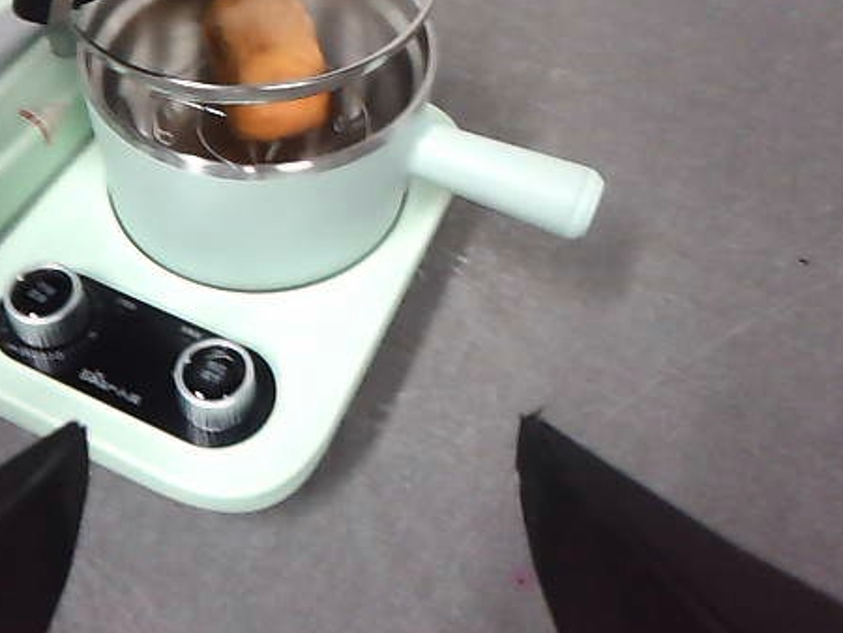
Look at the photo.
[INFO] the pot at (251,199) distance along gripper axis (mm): 219
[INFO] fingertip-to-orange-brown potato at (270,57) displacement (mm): left by 14, then up by 16, then forward by 265
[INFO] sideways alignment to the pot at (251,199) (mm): left by 20
